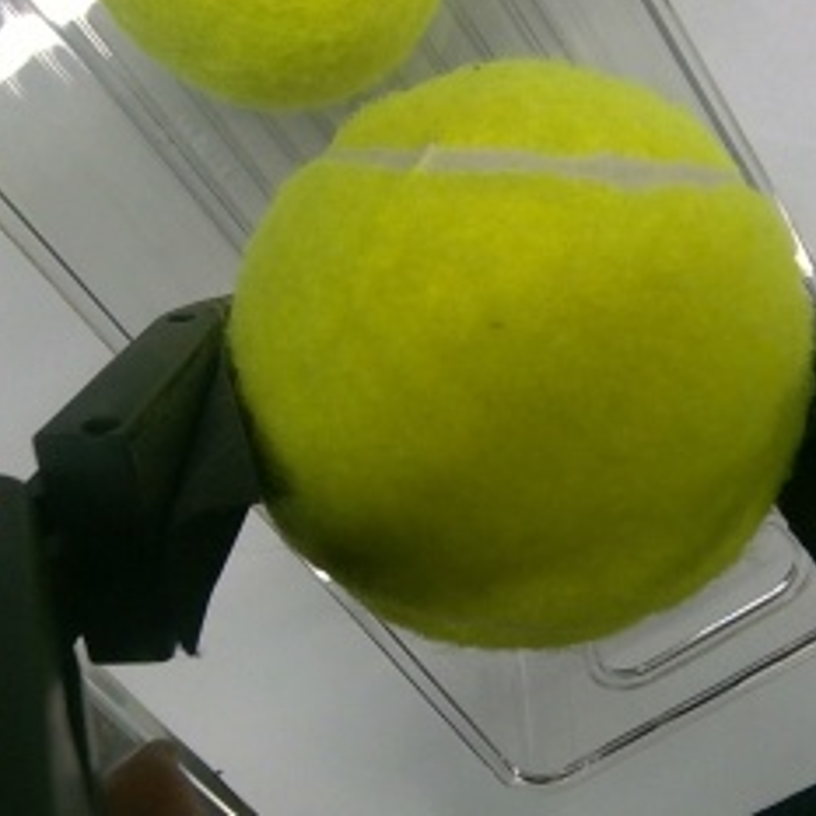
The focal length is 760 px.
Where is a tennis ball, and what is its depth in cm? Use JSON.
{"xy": [285, 40], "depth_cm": 12.0}
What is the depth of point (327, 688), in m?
0.233
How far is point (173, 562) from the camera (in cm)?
7.8
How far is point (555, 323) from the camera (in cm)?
7.0
